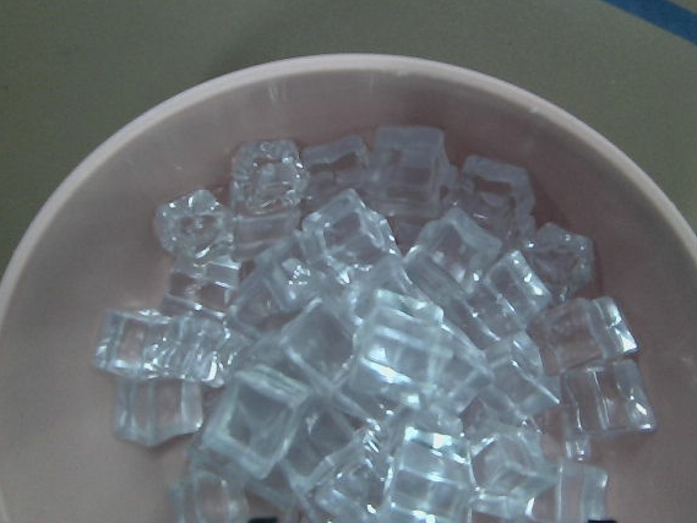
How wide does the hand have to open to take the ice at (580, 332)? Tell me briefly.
Around 2.8 centimetres, I'd say.
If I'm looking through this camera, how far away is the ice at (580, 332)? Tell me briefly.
It's roughly 18.2 centimetres from the lens.
